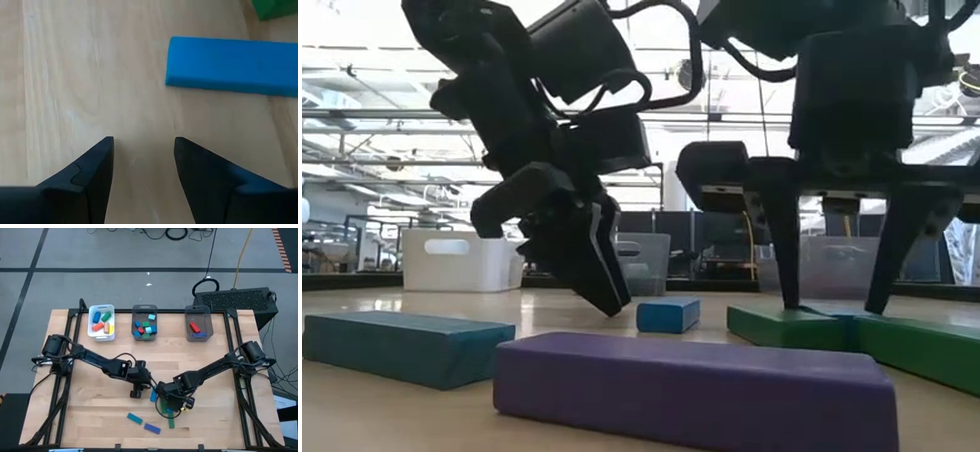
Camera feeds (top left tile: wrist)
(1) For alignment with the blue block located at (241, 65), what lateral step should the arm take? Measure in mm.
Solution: 49 millimetres to the right
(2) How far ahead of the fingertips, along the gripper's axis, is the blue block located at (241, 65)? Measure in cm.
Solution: 0.8 centimetres
